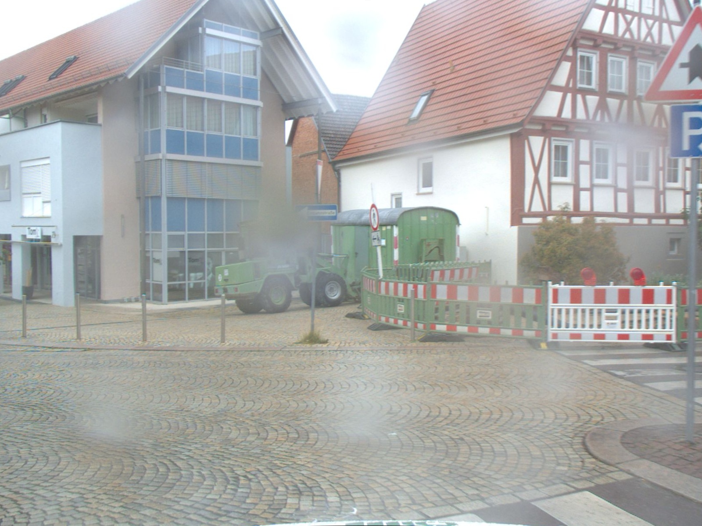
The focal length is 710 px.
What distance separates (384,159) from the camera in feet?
90.4

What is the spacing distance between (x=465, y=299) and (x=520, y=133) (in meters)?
9.21

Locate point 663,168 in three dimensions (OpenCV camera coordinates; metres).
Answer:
(10.40, -3.02, 23.38)

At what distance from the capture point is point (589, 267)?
62.5 ft

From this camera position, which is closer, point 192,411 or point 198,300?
point 192,411

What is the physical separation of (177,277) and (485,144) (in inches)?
811

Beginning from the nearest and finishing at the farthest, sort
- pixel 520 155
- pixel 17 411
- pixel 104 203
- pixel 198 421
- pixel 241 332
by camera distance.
pixel 198 421
pixel 17 411
pixel 241 332
pixel 520 155
pixel 104 203

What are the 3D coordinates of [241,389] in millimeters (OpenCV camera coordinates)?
(-1429, 1565, 9276)

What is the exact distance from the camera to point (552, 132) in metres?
21.2

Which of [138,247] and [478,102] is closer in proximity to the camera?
[478,102]

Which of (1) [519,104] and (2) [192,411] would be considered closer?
(2) [192,411]

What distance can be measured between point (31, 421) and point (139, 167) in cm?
2553

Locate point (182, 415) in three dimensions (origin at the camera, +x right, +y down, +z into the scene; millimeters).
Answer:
(-1832, 1590, 7774)

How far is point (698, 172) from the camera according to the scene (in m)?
24.6

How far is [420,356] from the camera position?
42.2 ft

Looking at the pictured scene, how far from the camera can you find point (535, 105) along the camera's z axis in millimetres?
20287

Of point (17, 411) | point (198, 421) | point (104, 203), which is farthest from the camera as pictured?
point (104, 203)

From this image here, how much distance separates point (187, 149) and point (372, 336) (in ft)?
65.2

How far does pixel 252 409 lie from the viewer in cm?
814

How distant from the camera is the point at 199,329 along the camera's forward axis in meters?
16.2

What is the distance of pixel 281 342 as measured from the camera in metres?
13.4

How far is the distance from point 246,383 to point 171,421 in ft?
6.99

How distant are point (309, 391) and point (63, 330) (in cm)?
1104
